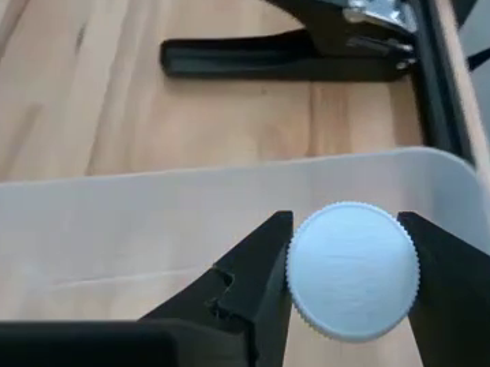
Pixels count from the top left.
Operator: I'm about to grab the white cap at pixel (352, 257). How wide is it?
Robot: 1.0 in
